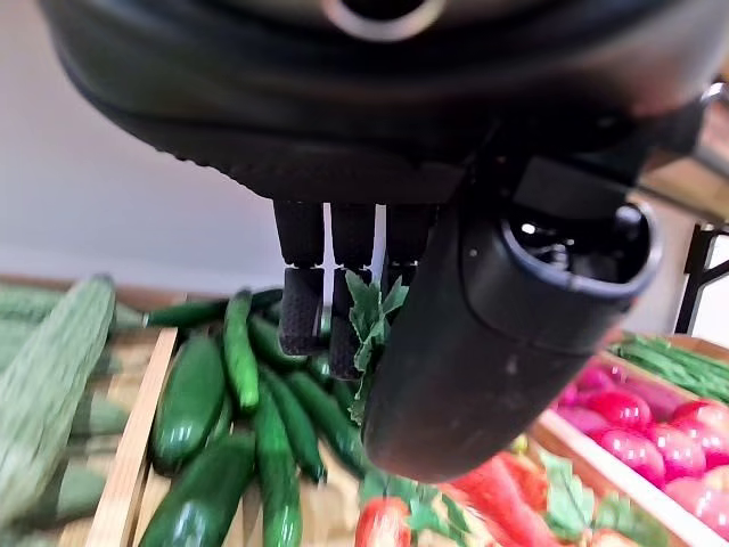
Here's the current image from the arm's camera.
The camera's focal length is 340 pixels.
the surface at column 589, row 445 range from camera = 34 centimeters
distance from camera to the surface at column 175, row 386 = 30 centimeters
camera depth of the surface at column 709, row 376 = 61 centimeters
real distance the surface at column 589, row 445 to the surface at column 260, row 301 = 41 centimeters
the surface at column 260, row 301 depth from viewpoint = 47 centimeters
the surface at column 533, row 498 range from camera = 26 centimeters
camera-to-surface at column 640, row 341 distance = 76 centimeters
